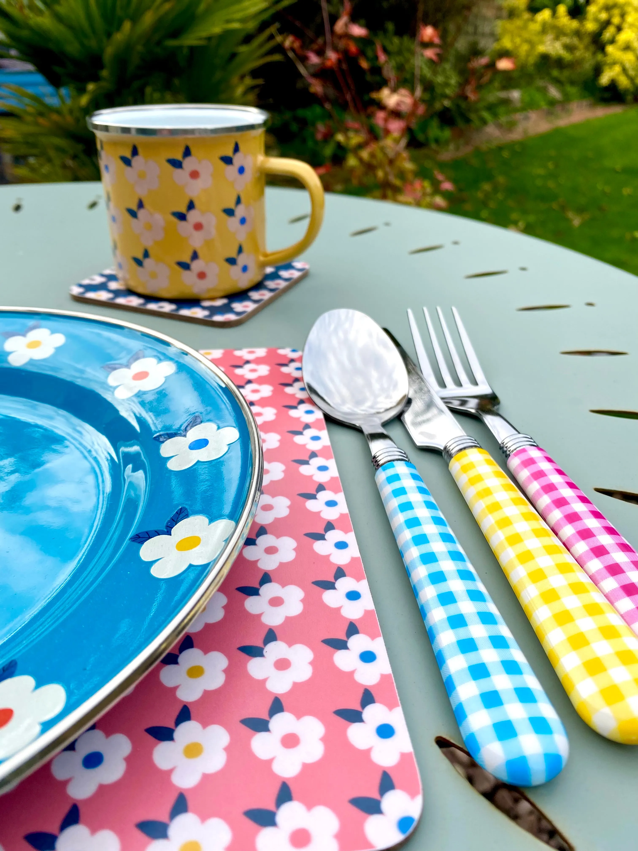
approx. length of the white rim of mug near (173, 131)	8 cm
width of the yellow enamel mug near (193, 197)	10 cm
farther target (the blue floral coaster, the stainless steel spoon)	the blue floral coaster
the blue floral coaster length estimate	12 cm
